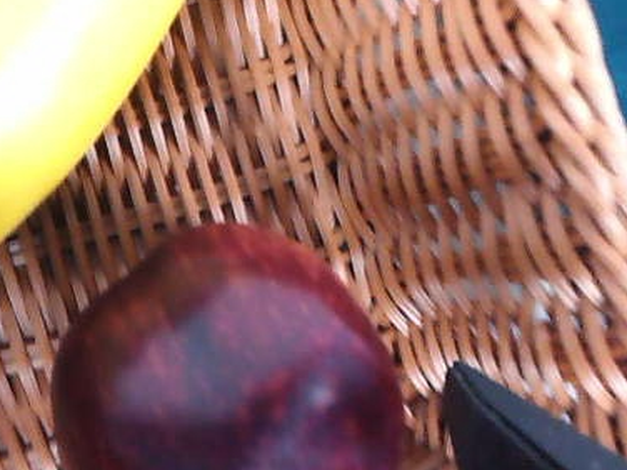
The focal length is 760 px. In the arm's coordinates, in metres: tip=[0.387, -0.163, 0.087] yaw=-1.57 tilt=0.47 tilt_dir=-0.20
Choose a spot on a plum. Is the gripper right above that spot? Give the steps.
Plum: pixel (225, 414)
Spot straight below the gripper: (220, 388)
Gap right in the image ≈ 0.000 m
Gap up in the image ≈ -0.002 m
Image right, in the arm's axes = (cos(yaw), sin(yaw)) = (cos(-1.57), sin(-1.57)) = (0.001, -1.000)
Image up, in the arm's axes = (-sin(yaw), cos(yaw)) = (1.000, 0.001)
Move = gap right * image right + gap up * image up = 0.000 * (0.001, -1.000) + (-0.002) * (1.000, 0.001) = (-0.002, 0.000) m
New position = tip + move = (0.387, -0.163) + (-0.002, 0.000) = (0.385, -0.163) m
Distance to move = sqrt((-0.002)^2 + 0.000^2) = 0.002 m
Lined up (within 0.02 m)? 0.002 < 0.02, so yes
